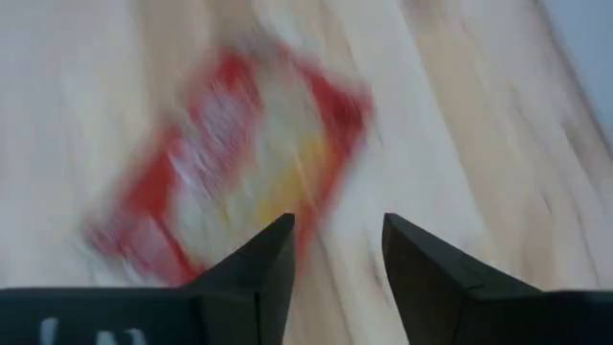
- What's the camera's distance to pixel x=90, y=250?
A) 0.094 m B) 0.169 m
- B
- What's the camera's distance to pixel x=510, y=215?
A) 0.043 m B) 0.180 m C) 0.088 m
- B
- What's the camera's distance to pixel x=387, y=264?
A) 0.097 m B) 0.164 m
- A
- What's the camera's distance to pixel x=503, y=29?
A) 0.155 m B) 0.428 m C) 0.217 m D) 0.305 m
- C
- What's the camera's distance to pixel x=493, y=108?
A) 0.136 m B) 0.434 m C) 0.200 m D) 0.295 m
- C
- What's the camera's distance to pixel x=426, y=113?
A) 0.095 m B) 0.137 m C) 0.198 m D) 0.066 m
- C
